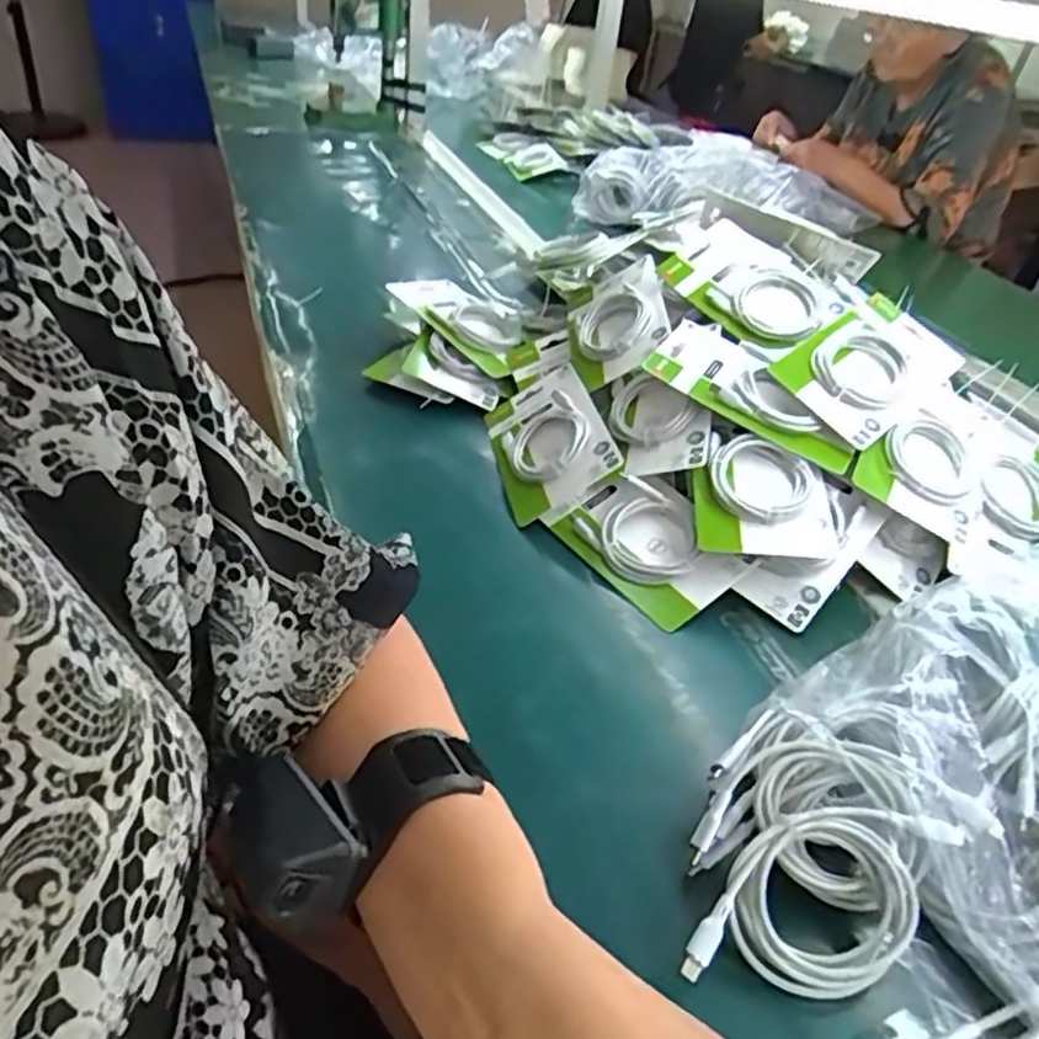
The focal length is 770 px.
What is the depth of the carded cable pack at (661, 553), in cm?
60.7
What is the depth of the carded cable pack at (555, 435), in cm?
69.0
